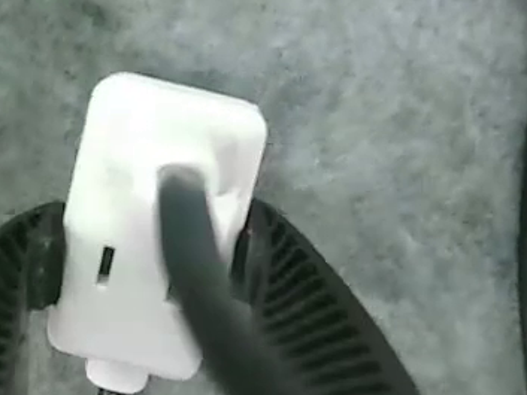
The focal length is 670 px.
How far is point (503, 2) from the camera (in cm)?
12.6
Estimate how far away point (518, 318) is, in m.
0.133
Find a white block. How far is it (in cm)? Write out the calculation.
Position in the image: (158, 149)
Edge pixels: (112, 389), (186, 85)
Size in pixels = √((186 − 112)² + (389 − 85)²) = 313 px
True size ≈ 5.6 cm
Depth = focal length × true size / size in pixels = 670 × 5.6 / 313 = 12.0 cm
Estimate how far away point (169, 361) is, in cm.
11.5
